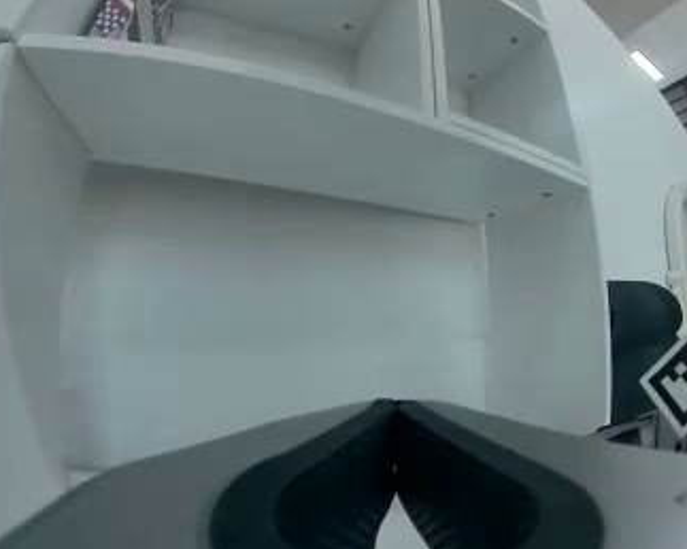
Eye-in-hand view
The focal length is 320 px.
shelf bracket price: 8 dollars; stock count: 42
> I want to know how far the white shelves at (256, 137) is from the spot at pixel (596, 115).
1158 millimetres
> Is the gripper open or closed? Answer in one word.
Closed
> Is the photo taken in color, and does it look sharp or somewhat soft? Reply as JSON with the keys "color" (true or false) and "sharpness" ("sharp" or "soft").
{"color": true, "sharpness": "soft"}
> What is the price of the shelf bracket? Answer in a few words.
8 dollars
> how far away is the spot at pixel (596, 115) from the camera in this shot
831 millimetres
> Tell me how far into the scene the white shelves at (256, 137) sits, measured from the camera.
340 millimetres
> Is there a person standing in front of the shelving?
No, nobody is there.
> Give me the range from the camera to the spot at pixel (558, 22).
872 millimetres
